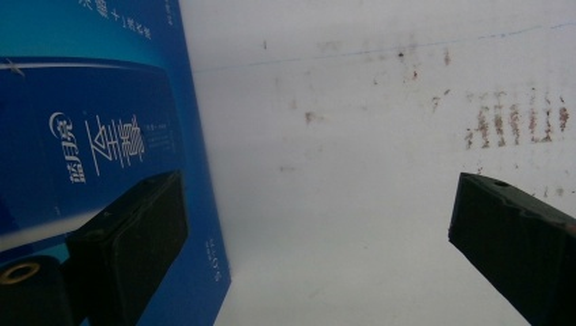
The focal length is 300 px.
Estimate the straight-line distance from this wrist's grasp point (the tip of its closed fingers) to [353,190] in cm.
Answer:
11.7

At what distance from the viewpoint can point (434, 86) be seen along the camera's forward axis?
0.678ft

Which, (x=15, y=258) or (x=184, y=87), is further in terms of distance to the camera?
(x=184, y=87)

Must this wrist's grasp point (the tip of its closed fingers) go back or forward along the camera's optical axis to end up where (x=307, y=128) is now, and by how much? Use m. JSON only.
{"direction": "forward", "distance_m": 0.101}

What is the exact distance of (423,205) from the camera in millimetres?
223

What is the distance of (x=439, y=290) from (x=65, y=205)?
25.7 centimetres

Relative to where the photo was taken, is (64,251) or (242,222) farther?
(242,222)

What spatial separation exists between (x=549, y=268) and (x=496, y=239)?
0.014m

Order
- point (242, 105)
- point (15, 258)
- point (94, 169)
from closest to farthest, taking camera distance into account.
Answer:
point (15, 258), point (94, 169), point (242, 105)

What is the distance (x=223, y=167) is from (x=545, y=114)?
0.235 meters

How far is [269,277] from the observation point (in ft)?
0.783

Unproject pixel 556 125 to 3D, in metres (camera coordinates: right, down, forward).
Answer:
(0.192, -0.027, 0.209)

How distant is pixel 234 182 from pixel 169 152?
0.076 metres

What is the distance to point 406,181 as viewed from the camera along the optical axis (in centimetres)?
22.0

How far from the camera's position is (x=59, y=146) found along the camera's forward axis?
0.274 ft

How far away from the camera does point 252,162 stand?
0.221 m

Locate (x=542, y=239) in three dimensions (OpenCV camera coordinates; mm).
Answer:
(54, 16, 62)

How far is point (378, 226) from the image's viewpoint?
0.227 metres

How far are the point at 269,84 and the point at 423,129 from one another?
115mm

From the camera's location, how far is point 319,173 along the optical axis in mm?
221

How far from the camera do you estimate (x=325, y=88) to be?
0.686 ft

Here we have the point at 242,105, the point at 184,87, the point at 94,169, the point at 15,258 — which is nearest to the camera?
the point at 15,258

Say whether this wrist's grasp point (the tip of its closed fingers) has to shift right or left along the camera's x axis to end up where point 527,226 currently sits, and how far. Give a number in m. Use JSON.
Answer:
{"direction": "right", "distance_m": 0.044}

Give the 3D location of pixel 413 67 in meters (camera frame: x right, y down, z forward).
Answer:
(0.087, -0.067, 0.205)

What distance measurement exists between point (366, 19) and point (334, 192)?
0.404 feet

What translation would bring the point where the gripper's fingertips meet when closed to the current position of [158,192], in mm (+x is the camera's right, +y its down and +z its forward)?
(-44, 0, -36)

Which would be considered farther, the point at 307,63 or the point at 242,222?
the point at 242,222
